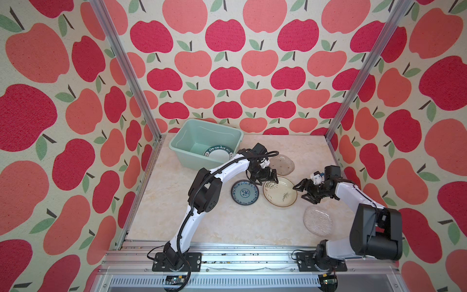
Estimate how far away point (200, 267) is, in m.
0.742
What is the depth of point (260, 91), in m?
1.033
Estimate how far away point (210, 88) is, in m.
1.017
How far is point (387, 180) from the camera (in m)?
0.791
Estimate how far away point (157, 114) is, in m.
1.128
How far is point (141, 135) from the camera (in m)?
1.072
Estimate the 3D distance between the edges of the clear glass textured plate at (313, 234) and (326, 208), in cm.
15.6
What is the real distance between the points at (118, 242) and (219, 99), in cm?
90.7
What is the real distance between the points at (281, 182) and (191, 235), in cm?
55.2
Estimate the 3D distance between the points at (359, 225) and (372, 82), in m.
0.752
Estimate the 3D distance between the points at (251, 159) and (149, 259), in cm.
59.3
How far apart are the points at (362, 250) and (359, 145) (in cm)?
69.3
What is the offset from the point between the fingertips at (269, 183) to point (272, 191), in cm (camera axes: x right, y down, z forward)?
2.2, 4.8, 4.4
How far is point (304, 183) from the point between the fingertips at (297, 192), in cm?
9.5
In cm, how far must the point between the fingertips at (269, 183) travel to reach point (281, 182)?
10.4
